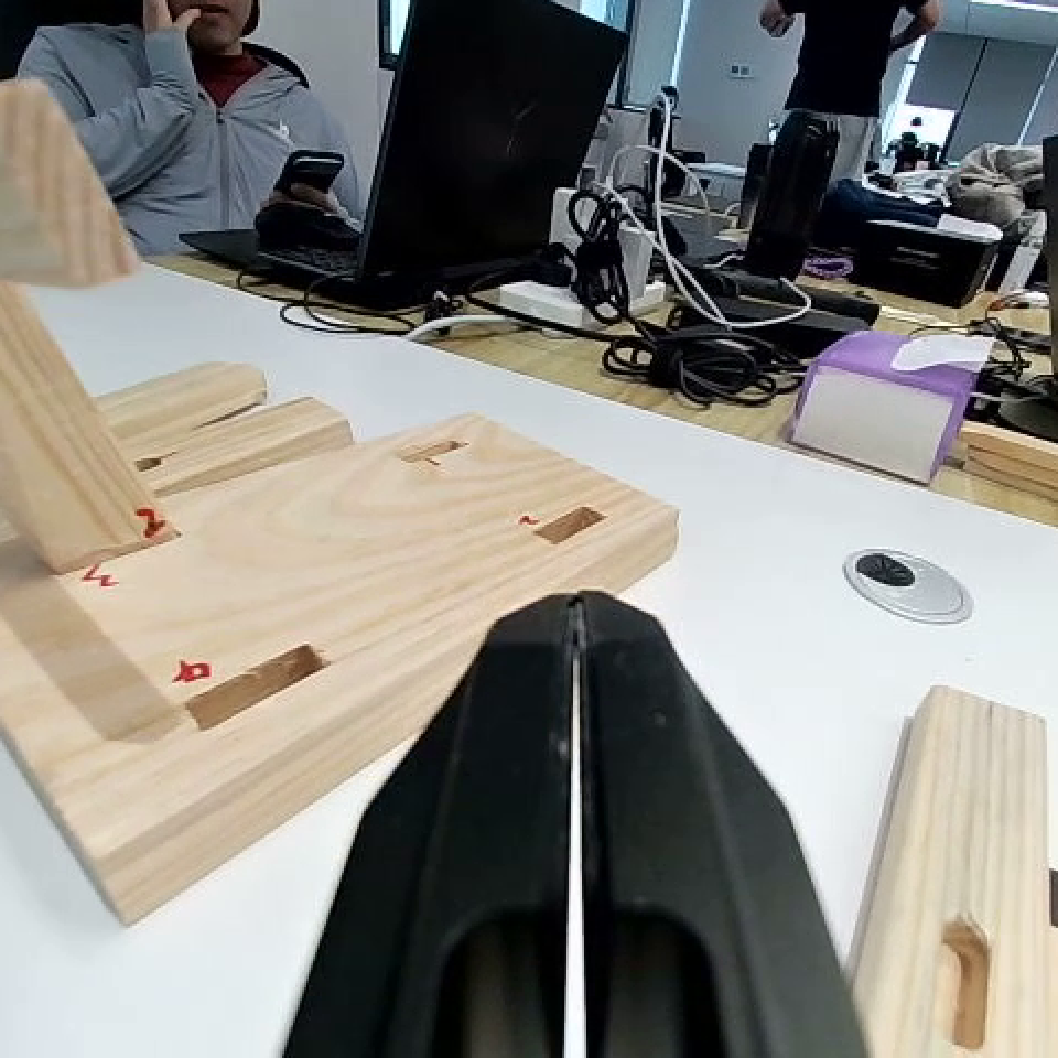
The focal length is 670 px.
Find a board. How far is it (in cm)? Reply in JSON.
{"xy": [188, 688], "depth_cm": 18.0}
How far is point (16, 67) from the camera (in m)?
1.001
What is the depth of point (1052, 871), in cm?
18.4
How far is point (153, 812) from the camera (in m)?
0.148
